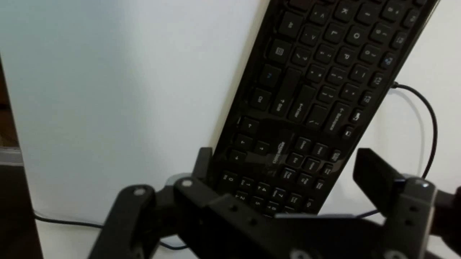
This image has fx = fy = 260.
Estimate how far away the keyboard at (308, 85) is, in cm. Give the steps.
Actual size ≈ 13.7 cm
Endpoints: (251, 53), (370, 120)
Size in the image = sqrt((370 - 251)^2 + (120 - 53)^2) = 137 px
Depth = focal length * actual size / size in the image = 260 * 13.7 / 137 = 26.0 cm
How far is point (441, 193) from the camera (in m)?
0.116
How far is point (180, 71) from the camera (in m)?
0.260
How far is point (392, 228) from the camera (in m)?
0.080
